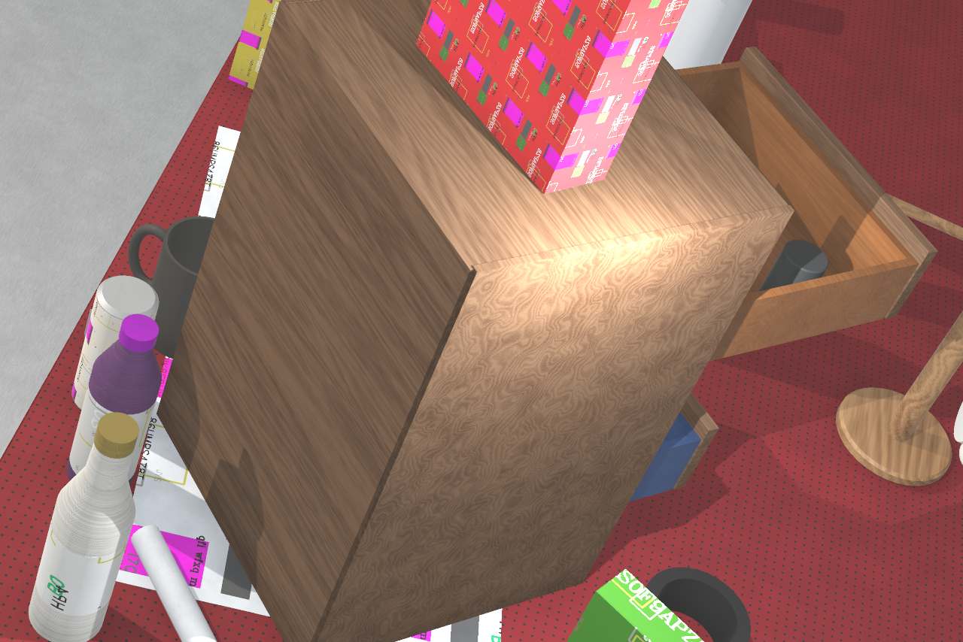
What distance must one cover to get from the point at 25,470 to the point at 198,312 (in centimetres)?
20.2

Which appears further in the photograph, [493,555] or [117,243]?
[117,243]

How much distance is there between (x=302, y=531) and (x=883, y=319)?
876mm

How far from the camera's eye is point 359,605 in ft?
5.141

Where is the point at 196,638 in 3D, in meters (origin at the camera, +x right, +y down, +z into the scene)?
(-0.228, 0.255, 1.561)

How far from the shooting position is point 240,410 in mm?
1608

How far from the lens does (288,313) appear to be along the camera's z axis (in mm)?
1511

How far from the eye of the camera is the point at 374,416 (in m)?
1.431

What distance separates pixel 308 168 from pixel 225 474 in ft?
1.086

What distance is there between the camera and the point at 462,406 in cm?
141.6

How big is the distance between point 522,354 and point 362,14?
0.286 meters

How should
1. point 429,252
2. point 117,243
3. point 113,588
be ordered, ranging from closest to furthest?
1. point 429,252
2. point 113,588
3. point 117,243

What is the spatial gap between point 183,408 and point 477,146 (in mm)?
449

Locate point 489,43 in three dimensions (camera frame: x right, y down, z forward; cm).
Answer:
(0.6, -19.8, 138.5)

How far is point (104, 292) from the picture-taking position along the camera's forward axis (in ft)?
5.393

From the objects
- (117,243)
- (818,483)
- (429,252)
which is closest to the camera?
(429,252)

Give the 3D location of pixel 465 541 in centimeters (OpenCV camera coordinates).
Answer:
(-1.3, 17.9, 158.0)

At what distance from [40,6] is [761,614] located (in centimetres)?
195.8

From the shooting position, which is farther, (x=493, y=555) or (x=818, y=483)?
(x=818, y=483)

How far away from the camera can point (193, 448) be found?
66.73 inches

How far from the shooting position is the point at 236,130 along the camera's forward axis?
6.753 feet

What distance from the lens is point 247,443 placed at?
5.273 feet
